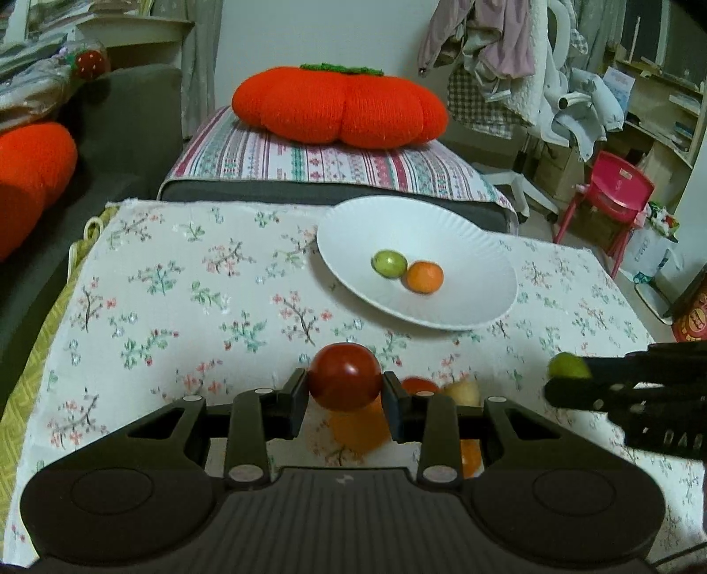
**Set the gripper width for the orange fruit at (425, 276): how wide is it? Use centimeters.**
3.9 cm

**Set the gripper width for the dark red tomato at (344, 379): how wide is it? Use centimeters.**
3.4 cm

**Can you tell me which is farther away, the big orange pumpkin pillow at (366, 108) or the white plate at (477, 292)?**
the big orange pumpkin pillow

**Is the orange fruit at (425, 276) farther from the camera than the dark red tomato at (344, 379), or is it the other way around?**
the orange fruit

